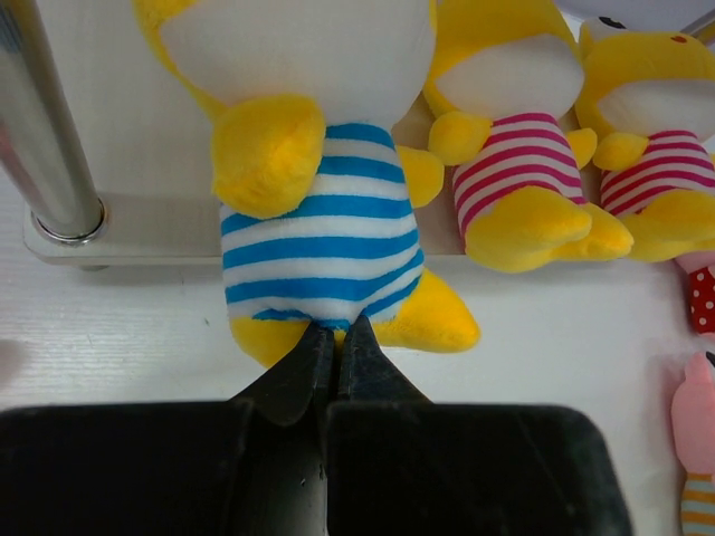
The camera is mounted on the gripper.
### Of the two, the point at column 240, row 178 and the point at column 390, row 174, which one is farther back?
The point at column 390, row 174.

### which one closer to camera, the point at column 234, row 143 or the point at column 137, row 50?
The point at column 234, row 143.

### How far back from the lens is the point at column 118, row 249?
~20.4 cm.

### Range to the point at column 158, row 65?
~22.9 cm.

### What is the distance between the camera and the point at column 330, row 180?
~13.1 cm.

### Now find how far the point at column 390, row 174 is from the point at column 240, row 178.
~5.1 cm.

